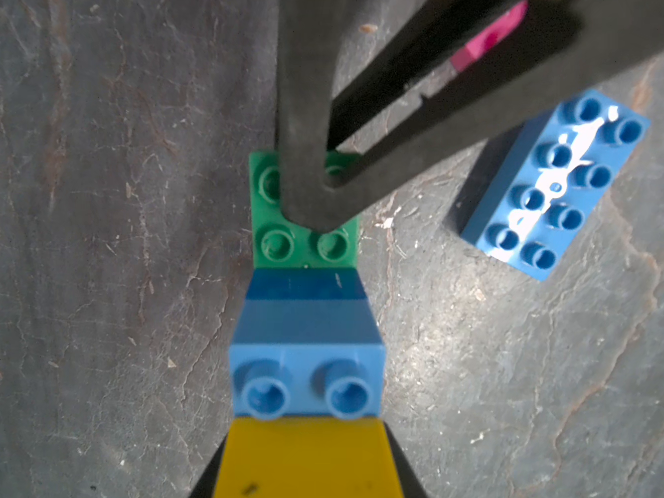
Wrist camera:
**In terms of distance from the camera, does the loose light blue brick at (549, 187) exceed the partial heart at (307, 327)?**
Yes.

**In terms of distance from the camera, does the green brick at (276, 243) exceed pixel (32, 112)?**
No.

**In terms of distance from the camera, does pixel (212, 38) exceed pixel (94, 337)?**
No.

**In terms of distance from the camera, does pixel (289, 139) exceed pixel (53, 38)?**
No.

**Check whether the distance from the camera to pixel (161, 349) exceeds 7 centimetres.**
Yes.

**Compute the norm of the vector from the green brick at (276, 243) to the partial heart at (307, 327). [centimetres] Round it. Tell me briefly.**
Somewhere around 3 centimetres.

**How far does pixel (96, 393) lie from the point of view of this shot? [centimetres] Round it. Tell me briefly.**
Approximately 18 centimetres.

